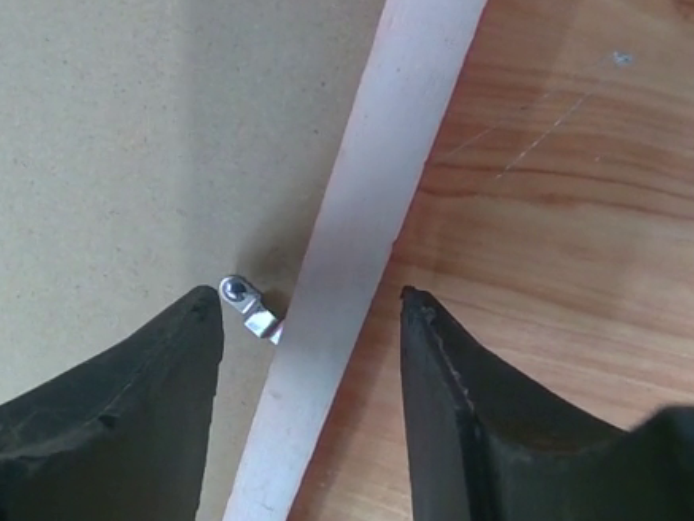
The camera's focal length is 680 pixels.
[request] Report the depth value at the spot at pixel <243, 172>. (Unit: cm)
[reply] approximately 15.1 cm
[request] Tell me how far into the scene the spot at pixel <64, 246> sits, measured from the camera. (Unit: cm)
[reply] approximately 17.2 cm
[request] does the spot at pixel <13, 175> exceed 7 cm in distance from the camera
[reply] yes
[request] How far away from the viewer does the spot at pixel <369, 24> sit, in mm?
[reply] approximately 131 mm
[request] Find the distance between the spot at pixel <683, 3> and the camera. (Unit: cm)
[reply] approximately 11.7 cm
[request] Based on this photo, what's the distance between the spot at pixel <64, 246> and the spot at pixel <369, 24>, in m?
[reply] approximately 0.097 m
